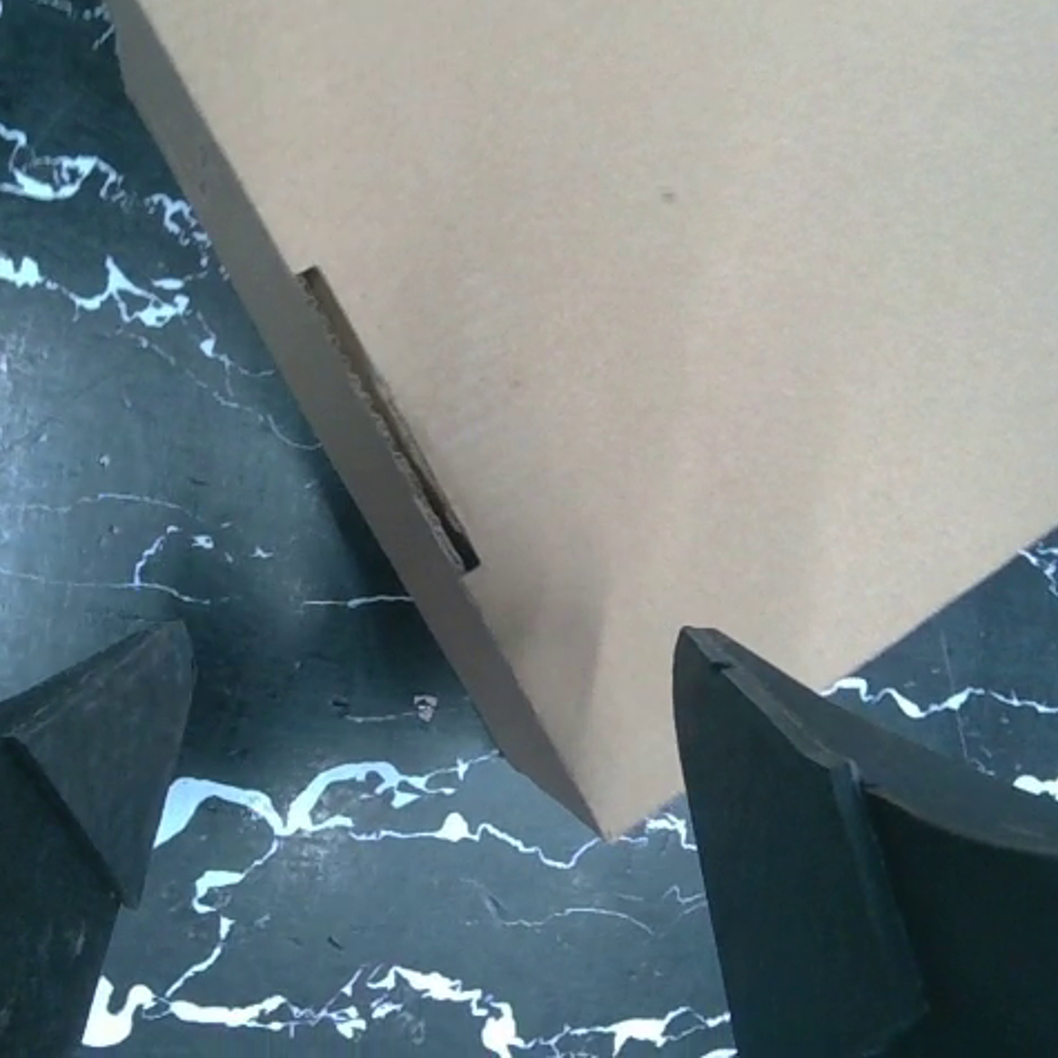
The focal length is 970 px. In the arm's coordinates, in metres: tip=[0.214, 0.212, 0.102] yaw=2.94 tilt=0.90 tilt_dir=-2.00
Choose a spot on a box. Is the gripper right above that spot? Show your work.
Box: at (747, 279)
Going straight down, the gripper lands at: (340, 606)
Offset right in the image ≈ 0.069 m
Offset up in the image ≈ 0.066 m
Image right, in the arm's axes = (cos(yaw), sin(yaw)) = (cos(2.94), sin(2.94)) = (-0.980, 0.200)
Image up, in the arm's axes = (-sin(yaw), cos(yaw)) = (-0.200, -0.980)
Move = offset right × image right + offset up × image up = 0.069 × (-0.980, 0.200) + 0.066 × (-0.200, -0.980) = (-0.081, -0.051) m
Goal = tip + move = (0.214, 0.212) + (-0.081, -0.051) = (0.133, 0.161) m
Distance to move = √((-0.081)² + (-0.051)²) = 0.096 m
Lined up (within 0.02 m)? 0.096 ≥ 0.02, so no
